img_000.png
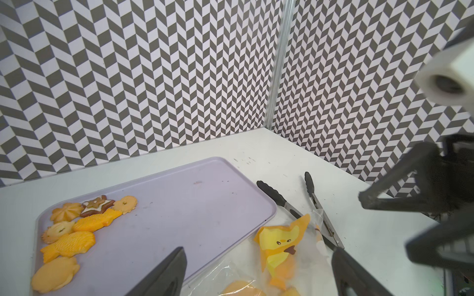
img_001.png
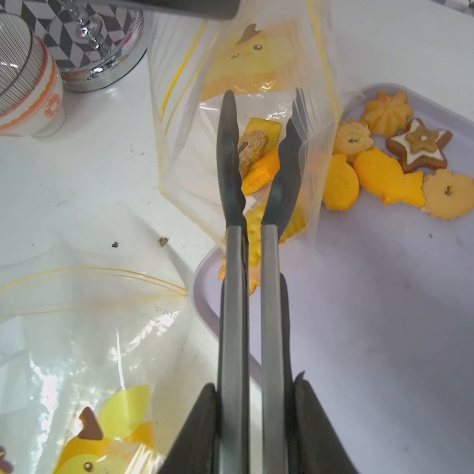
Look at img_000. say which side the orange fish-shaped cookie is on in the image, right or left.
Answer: Left
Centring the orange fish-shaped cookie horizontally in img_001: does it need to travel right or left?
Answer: Left
